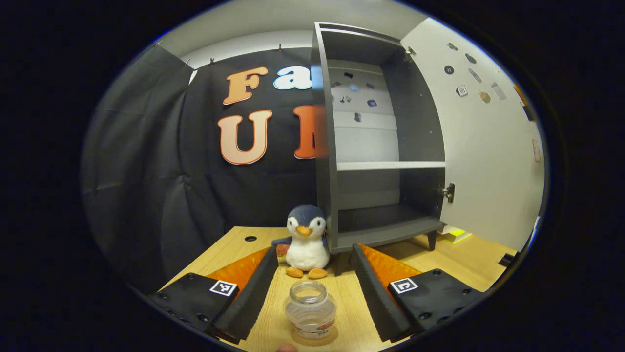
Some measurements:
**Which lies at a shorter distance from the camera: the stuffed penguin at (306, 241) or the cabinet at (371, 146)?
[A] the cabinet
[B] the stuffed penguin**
[B] the stuffed penguin

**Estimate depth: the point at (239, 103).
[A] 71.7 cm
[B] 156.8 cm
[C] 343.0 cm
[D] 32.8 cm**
[A] 71.7 cm

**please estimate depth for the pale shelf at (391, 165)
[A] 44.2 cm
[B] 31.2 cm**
[B] 31.2 cm

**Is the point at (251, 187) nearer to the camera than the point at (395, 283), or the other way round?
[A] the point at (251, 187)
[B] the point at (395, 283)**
[B] the point at (395, 283)

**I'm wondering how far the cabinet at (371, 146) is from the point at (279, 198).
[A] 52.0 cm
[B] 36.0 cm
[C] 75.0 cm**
[A] 52.0 cm

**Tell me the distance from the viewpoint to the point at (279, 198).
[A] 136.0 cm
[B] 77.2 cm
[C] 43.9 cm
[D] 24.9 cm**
[B] 77.2 cm

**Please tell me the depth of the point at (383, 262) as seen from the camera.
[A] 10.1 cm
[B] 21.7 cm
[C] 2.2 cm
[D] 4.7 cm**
[A] 10.1 cm

